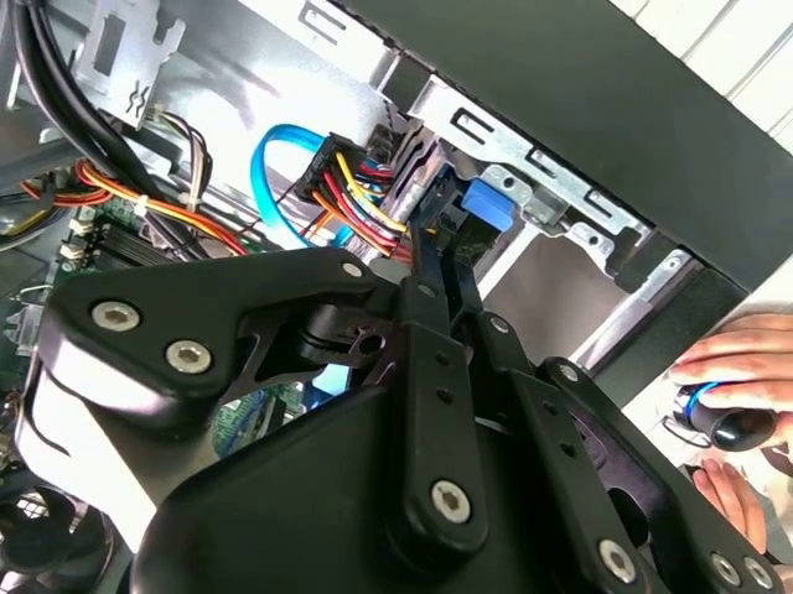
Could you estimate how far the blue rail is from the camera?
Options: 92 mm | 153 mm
153 mm
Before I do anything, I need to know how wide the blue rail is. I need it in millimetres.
11 mm.
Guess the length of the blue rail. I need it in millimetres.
17 mm.
